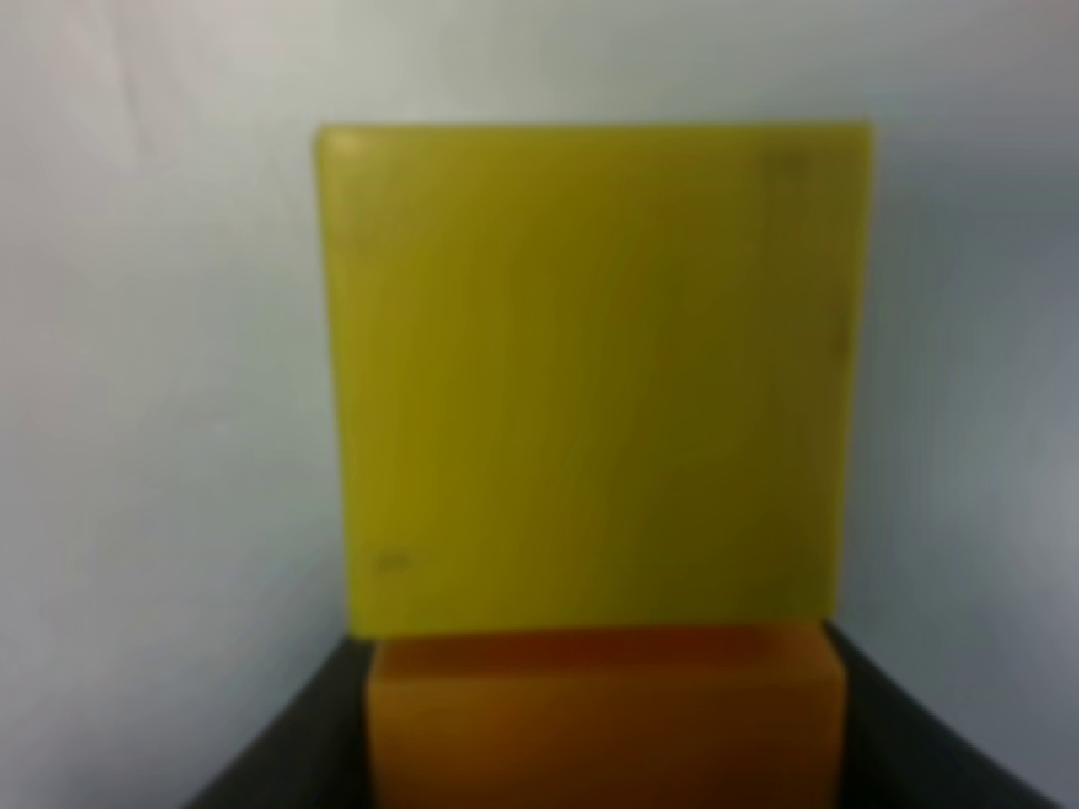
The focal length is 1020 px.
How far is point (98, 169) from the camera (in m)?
0.106
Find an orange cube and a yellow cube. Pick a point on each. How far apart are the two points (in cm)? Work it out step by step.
Orange cube: pixel (702, 717), depth ~ 9.3 cm
Yellow cube: pixel (594, 324), depth ~ 8.0 cm
Offset across the image ~ 3.6 cm
Depth offset = 9.3 - 8.0 = 1.3 cm
Distance = sqrt(offset across the image**2 + depth offset**2) = sqrt(3.6**2 + 1.3**2) = 3.8 cm
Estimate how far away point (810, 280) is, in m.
0.081
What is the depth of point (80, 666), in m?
0.121
